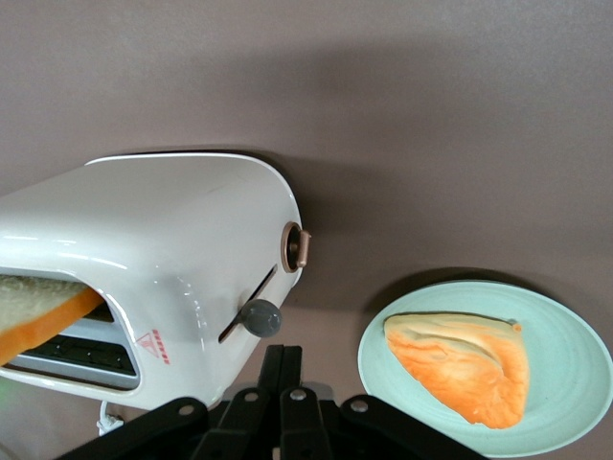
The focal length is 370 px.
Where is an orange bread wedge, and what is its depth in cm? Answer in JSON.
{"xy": [464, 364], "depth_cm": 28.7}
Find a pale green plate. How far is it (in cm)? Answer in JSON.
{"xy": [585, 354], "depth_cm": 28.8}
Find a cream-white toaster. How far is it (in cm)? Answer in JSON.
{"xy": [163, 249], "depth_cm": 18.5}
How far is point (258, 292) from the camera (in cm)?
23.8
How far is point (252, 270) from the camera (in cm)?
22.9
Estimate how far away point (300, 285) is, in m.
0.355
